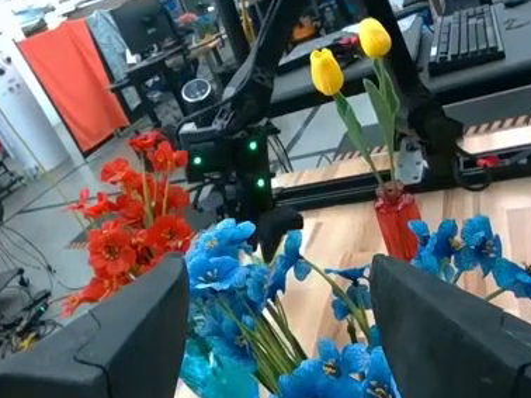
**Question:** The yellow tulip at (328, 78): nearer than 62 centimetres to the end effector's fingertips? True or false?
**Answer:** true

